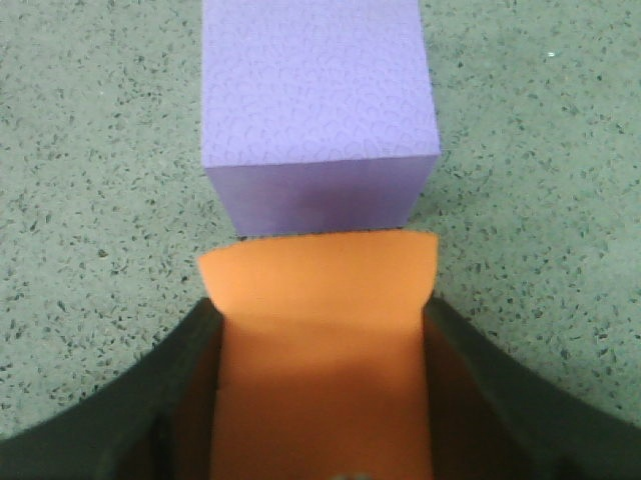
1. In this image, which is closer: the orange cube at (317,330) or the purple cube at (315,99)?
the orange cube
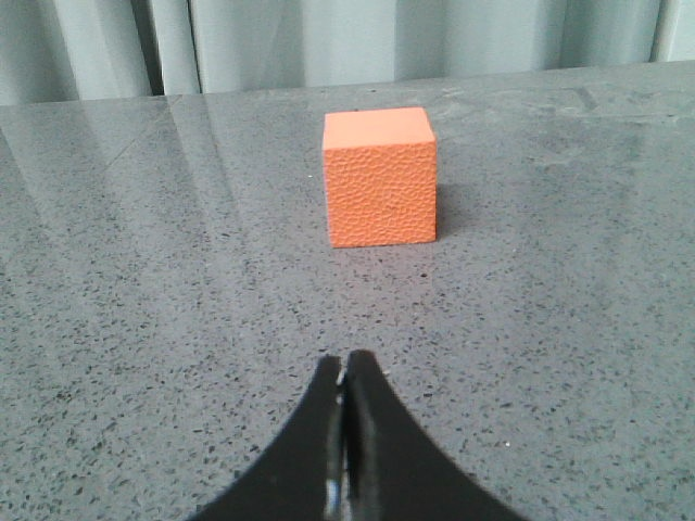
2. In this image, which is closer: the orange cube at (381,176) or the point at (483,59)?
the orange cube at (381,176)
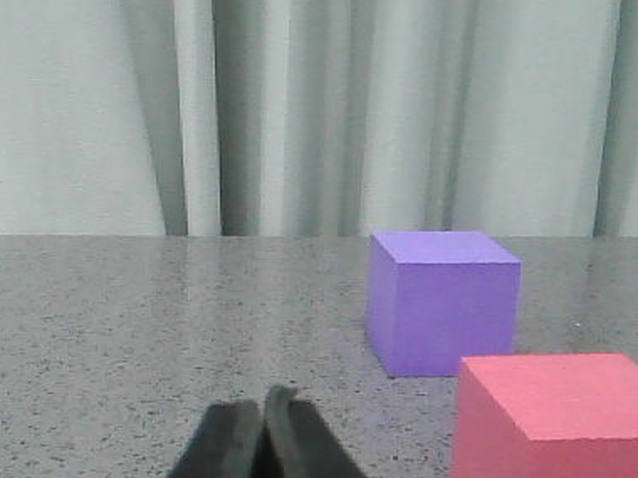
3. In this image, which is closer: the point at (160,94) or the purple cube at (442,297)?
the purple cube at (442,297)
